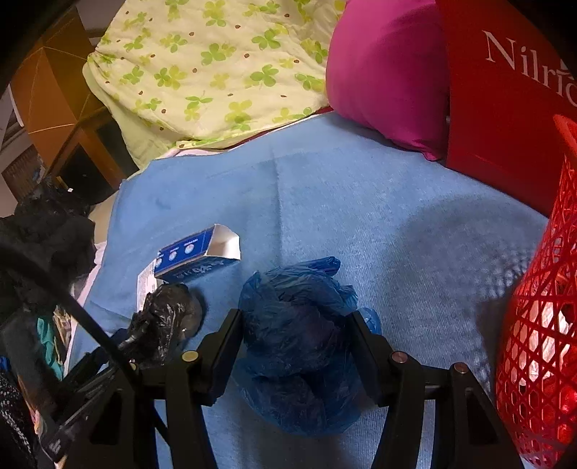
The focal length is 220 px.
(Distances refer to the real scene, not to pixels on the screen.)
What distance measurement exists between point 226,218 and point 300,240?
13.4 cm

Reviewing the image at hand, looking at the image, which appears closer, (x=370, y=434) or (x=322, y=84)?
(x=370, y=434)

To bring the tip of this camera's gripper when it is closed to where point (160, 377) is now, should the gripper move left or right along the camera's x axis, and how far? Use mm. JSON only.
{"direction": "left", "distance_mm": 52}

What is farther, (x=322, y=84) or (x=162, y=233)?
(x=322, y=84)

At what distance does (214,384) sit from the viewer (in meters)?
0.067

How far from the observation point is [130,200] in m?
0.464

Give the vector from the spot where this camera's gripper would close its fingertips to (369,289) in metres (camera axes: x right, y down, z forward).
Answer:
(0.059, -0.009, 0.036)

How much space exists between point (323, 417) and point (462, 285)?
0.461 feet

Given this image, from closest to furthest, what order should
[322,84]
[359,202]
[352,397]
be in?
[352,397], [359,202], [322,84]

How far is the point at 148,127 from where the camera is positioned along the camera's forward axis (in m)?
0.665

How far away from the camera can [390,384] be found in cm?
6.3

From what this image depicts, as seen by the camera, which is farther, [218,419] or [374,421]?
[218,419]

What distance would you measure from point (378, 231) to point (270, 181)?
7.25 inches

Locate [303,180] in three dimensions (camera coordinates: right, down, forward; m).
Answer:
(0.014, -0.099, 0.284)

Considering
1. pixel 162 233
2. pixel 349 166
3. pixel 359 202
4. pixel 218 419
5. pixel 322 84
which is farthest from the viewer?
pixel 322 84

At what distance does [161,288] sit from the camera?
7.29 inches

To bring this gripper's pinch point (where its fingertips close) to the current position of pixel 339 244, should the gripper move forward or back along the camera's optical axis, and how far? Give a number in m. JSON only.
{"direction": "forward", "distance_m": 0.070}

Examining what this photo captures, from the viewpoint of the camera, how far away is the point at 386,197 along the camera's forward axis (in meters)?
0.217

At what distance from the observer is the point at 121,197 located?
47.9cm

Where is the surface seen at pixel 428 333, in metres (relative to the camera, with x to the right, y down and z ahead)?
(0.096, 0.056, 0.127)

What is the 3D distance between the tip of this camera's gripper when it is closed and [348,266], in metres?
0.075

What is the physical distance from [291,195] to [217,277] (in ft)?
0.430

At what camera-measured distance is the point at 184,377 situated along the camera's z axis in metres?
0.062

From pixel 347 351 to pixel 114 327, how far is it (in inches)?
13.60

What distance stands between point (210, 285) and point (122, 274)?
264 mm

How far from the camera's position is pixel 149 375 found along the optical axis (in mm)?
64

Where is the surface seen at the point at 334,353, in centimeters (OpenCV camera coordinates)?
(2.1, 4.9, 10.2)
